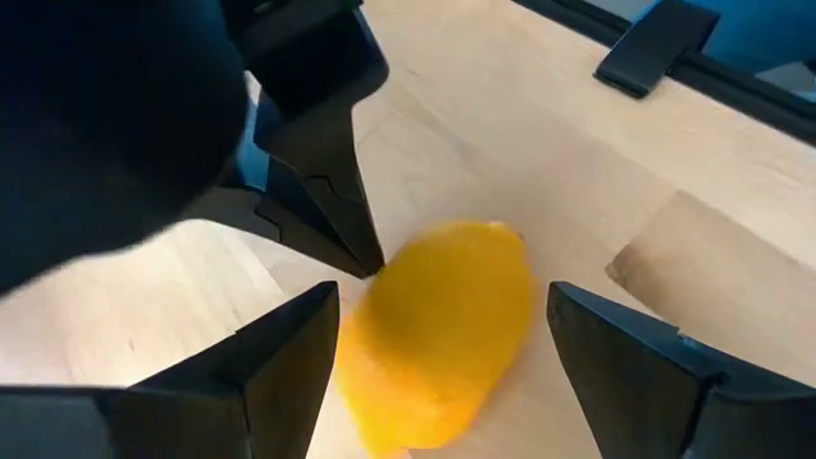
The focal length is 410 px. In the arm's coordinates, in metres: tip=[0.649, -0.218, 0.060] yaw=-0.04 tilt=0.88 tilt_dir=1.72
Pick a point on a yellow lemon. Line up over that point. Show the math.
Yellow lemon: pixel (435, 327)
Spot straight below the gripper: (456, 320)
Error right in the picture: about -0.006 m
Error up in the picture: about -0.001 m
Picture right, in the arm's axes = (cos(yaw), sin(yaw)) = (cos(-0.04), sin(-0.04)) = (0.999, -0.040)
Picture up, in the arm's axes = (-sin(yaw), cos(yaw)) = (0.040, 0.999)
Move = error right * picture right + error up * picture up = -0.006 * (0.999, -0.040) + (-0.001) * (0.040, 0.999) = (-0.006, -0.001) m
Target = tip + move = (0.649, -0.218) + (-0.006, -0.001) = (0.643, -0.219) m
Distance to move = sqrt((-0.006)^2 + (-0.001)^2) = 0.006 m
Already lined up (within 0.02 m)? 0.006 < 0.02, so yes
